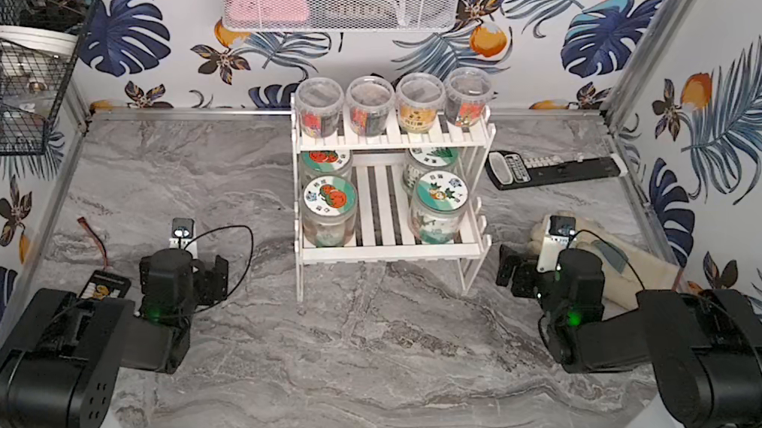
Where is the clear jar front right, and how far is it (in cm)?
(421, 97), 79.5 cm
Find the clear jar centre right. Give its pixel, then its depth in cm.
(470, 91), 79.8 cm
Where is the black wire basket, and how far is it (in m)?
(8, 66), 0.926 m
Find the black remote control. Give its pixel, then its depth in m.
(504, 169), 1.140 m
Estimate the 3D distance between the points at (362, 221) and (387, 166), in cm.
12.8
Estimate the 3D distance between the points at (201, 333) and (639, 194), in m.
0.912
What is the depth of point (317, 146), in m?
0.820
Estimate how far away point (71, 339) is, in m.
0.541
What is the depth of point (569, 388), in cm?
86.8
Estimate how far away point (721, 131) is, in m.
0.947
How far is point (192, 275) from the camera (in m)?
0.790
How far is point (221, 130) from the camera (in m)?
1.221
